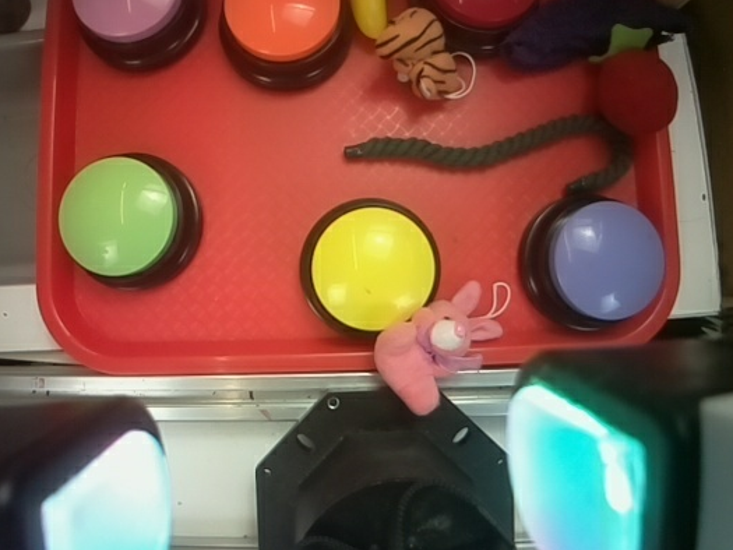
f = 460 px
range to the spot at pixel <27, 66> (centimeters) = 29
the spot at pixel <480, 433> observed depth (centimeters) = 28
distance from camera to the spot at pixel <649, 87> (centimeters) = 28
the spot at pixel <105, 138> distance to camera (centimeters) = 29
